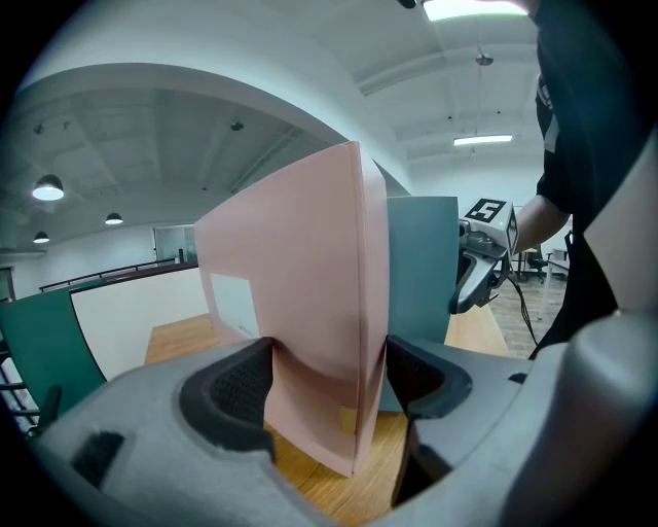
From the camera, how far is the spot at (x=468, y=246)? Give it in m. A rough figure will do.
0.2 m
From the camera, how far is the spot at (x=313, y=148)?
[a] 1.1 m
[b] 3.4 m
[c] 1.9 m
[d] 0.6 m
[b] 3.4 m
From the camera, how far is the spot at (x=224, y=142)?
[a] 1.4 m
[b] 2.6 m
[b] 2.6 m
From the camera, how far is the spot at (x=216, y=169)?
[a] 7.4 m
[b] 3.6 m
[b] 3.6 m
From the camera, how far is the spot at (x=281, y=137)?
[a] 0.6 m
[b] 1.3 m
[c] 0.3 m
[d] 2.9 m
[d] 2.9 m
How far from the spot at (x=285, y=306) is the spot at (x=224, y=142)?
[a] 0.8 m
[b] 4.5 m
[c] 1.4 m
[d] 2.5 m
[b] 4.5 m
